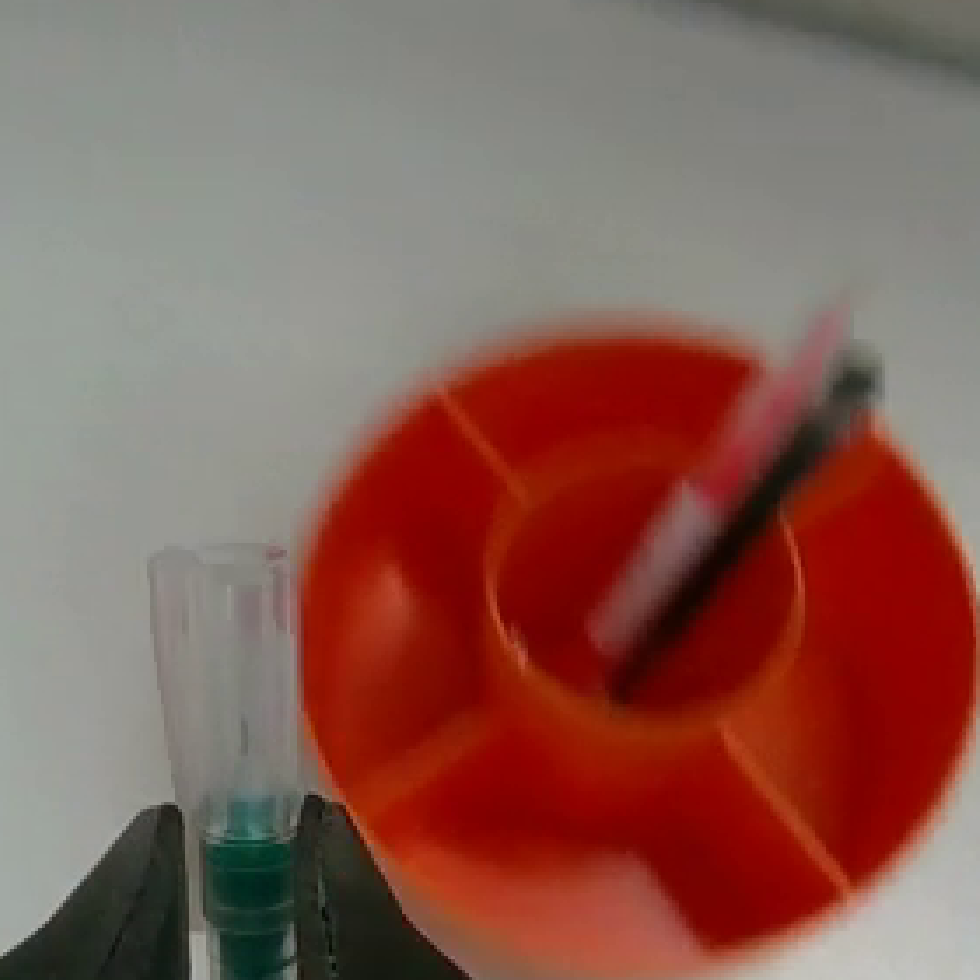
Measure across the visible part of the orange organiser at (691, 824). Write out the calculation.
Actual size ~ 14.6 cm
Edge pixels: (491, 357), (782, 939)
Size in pixels = sqrt((782 - 491)**2 + (939 - 357)**2) = 651 px
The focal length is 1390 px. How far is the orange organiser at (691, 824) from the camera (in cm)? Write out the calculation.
Depth = focal length * actual size / size in pixels = 1390 * 14.6 / 651 = 31.2 cm
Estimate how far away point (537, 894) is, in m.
0.321
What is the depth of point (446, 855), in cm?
31.3
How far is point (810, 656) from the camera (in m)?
0.321
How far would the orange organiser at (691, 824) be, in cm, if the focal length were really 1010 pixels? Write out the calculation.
Depth = focal length * actual size / size in pixels = 1010 * 14.6 / 651 = 22.7 cm
